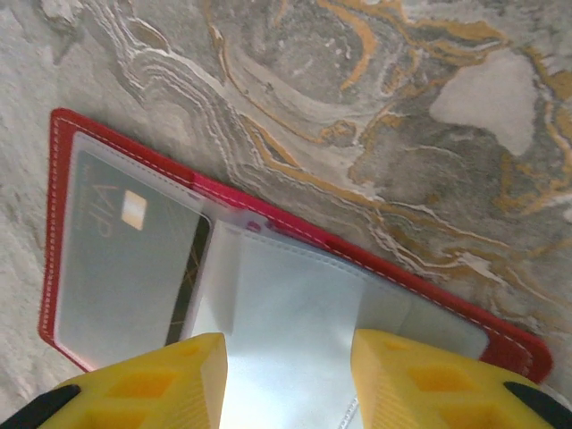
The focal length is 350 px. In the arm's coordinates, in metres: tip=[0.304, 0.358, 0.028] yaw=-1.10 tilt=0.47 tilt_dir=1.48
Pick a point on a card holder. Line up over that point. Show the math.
Card holder: at (54, 232)
Spot straight below the gripper: (304, 329)
Offset right in the image ~ -0.102 m
Offset up in the image ~ 0.022 m
Image right, in the arm's axes = (cos(yaw), sin(yaw)) = (cos(-1.10), sin(-1.10)) = (0.454, -0.891)
Image up, in the arm's axes = (-sin(yaw), cos(yaw)) = (0.891, 0.454)
Move = offset right * image right + offset up * image up = -0.102 * (0.454, -0.891) + 0.022 * (0.891, 0.454) = (-0.027, 0.101) m
New position = tip + move = (0.304, 0.358) + (-0.027, 0.101) = (0.277, 0.459) m
Distance to move = sqrt((-0.027)**2 + 0.101**2) = 0.105 m
Lined up before the move (within 0.02 m)? 0.105 >= 0.02, so no
